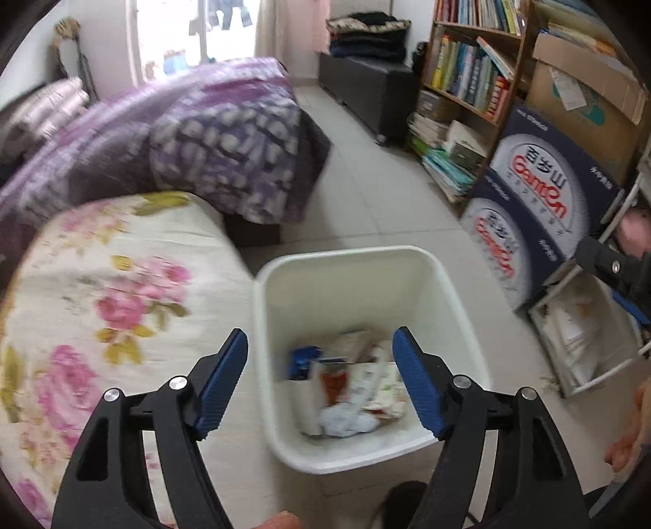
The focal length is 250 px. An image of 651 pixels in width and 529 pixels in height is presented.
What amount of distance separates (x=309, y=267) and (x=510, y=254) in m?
0.596

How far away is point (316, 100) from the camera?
60.33 inches

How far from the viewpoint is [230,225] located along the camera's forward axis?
0.559 m

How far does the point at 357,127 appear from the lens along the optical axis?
1202mm

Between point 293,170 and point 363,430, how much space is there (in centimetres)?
46.4

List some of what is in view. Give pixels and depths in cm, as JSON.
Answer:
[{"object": "purple blanket", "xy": [195, 134], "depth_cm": 36.1}, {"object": "white trash bin", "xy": [354, 265], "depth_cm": 30.0}, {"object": "bookshelf", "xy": [468, 77], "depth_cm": 57.0}, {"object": "floral cushion", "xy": [110, 301], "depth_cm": 22.9}]

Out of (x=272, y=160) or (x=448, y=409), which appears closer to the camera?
(x=448, y=409)

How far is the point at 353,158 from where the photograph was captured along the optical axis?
957 millimetres

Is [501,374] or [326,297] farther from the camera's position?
[501,374]

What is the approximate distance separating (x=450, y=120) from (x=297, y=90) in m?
1.536

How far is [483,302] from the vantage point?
1.867 ft

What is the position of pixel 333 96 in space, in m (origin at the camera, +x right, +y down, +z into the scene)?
(0.101, -1.370, 1.640)

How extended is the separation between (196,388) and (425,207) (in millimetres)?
866

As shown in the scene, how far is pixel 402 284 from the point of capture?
334 millimetres

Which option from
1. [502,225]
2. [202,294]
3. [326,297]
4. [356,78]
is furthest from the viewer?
[356,78]

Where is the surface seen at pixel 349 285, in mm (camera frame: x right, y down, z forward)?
(37, 21, 322)

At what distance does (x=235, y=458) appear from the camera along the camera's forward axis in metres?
0.157

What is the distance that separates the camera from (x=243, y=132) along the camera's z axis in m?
0.375
